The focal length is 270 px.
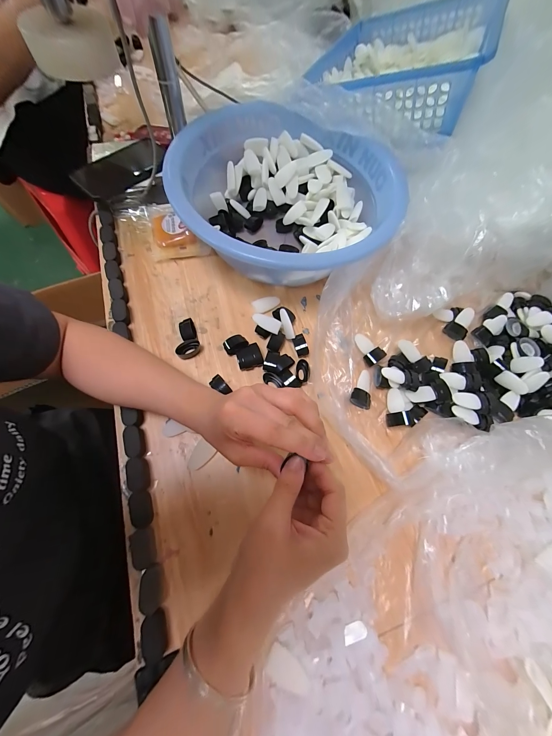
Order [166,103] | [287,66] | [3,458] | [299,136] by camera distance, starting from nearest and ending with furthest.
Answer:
[3,458]
[166,103]
[299,136]
[287,66]

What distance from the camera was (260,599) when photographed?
0.17 metres

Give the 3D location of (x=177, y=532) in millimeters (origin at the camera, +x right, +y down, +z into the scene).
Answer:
(-111, 185, 299)

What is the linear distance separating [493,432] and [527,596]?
17.1 centimetres

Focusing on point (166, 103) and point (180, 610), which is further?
point (166, 103)

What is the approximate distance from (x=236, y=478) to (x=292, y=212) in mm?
441

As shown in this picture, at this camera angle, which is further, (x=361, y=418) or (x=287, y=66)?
(x=287, y=66)

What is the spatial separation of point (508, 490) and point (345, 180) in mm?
531

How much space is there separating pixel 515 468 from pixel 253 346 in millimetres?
348

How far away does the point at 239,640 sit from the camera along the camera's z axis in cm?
17.2

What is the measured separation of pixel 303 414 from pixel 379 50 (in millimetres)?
970

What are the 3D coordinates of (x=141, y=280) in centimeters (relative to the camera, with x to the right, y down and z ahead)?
(-21.6, -14.0, 42.7)

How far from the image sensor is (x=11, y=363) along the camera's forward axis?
0.26 metres

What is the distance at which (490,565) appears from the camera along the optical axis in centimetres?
30.4

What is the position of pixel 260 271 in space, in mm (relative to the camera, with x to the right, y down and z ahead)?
(-22, -142, 390)

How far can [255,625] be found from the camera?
17.1 centimetres

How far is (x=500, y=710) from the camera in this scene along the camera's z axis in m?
0.24

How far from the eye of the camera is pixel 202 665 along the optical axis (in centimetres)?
17.9

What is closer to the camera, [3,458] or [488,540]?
[3,458]

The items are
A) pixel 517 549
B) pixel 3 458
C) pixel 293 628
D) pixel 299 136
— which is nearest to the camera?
pixel 3 458

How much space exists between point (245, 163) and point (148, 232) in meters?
0.21

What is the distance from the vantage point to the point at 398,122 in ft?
1.44

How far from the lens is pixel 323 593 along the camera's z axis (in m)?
0.28
